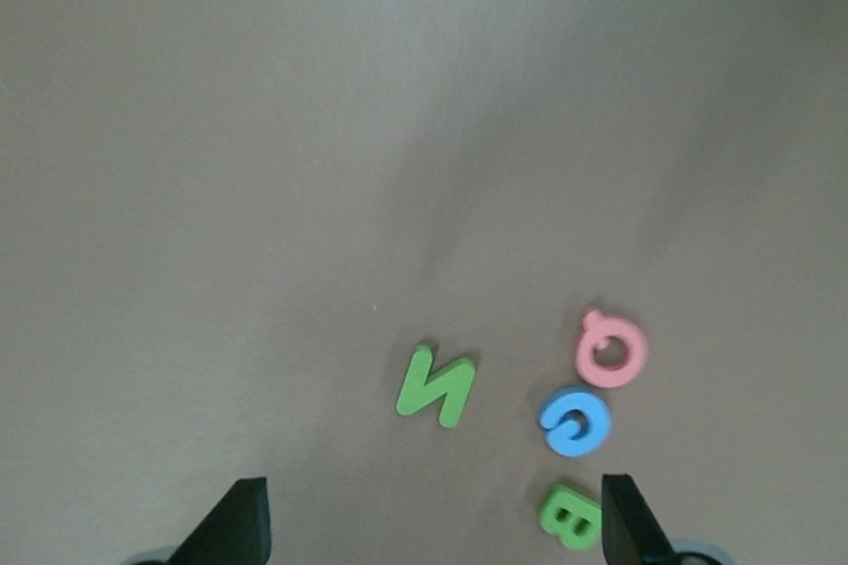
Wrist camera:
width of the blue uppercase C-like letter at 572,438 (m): 0.033
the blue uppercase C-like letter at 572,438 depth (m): 0.269
